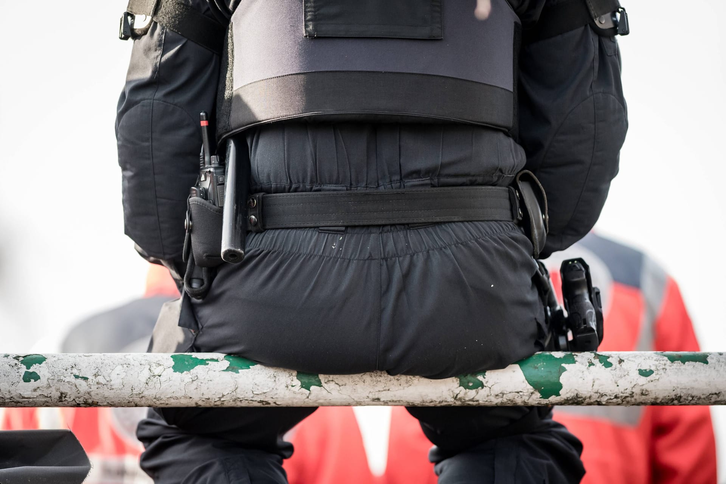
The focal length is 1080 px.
The camera depth at pixel x=533, y=341 is 1.43 metres.
From the viewpoint of this photo, the black radio is 1.44 metres away.
The estimated depth of the holster at x=201, y=245 from the camera is 1.41 metres.
Measured point to point, the duty belt at x=406, y=207 and pixel x=429, y=277 are 0.09 metres apart.
Looking through the camera, the black baton is about 1.37 metres away.
A straight line from the black baton at x=235, y=206 to the black handgun at x=576, y=309 would be 0.53 metres long.
